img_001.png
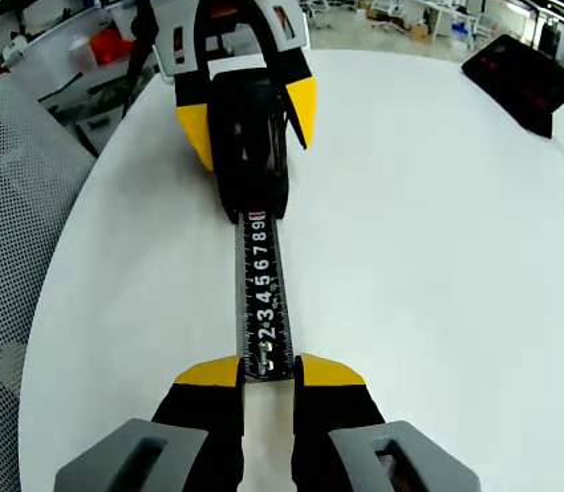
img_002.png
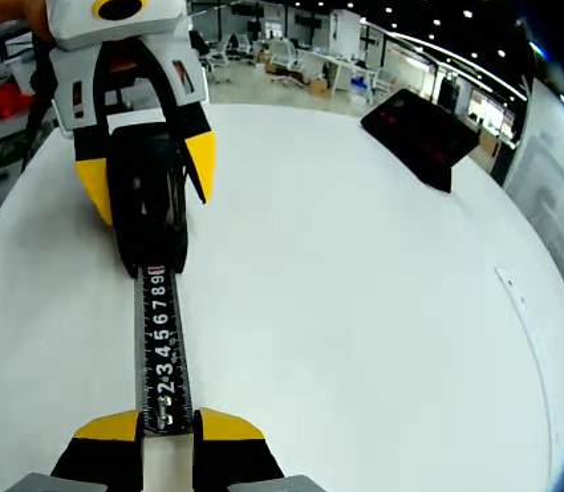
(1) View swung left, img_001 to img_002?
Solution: no
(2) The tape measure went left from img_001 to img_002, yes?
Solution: yes
